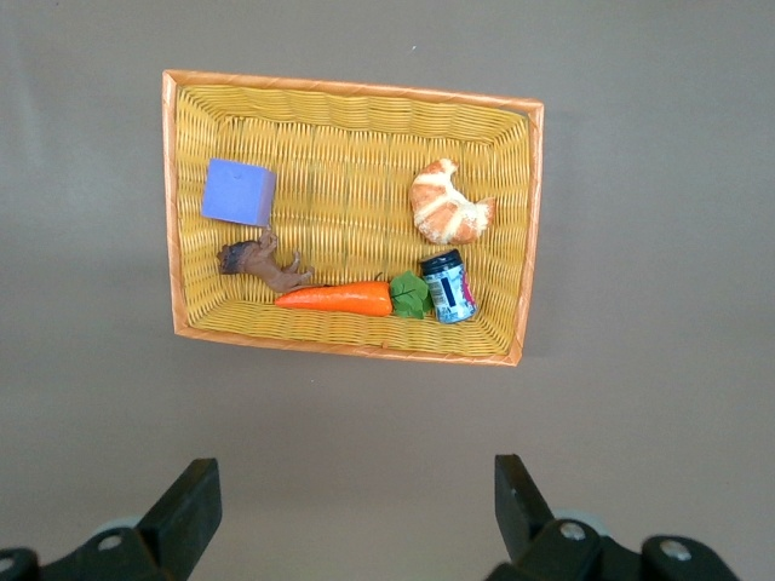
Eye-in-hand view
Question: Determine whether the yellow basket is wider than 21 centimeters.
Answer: Yes

